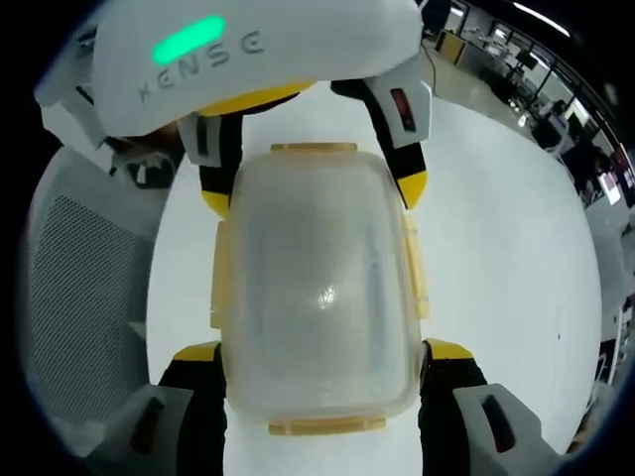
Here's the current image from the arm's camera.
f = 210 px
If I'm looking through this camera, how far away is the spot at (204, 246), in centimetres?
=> It's roughly 18.7 cm from the lens.
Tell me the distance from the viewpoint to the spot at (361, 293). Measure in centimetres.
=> Roughly 11.6 cm.
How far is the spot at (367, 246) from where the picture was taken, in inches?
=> Somewhere near 4.9 in.
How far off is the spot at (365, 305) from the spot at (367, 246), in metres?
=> About 0.035 m apart.
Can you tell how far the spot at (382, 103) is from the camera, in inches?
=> Depth: 3.0 in.
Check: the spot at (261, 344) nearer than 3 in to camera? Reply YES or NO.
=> NO
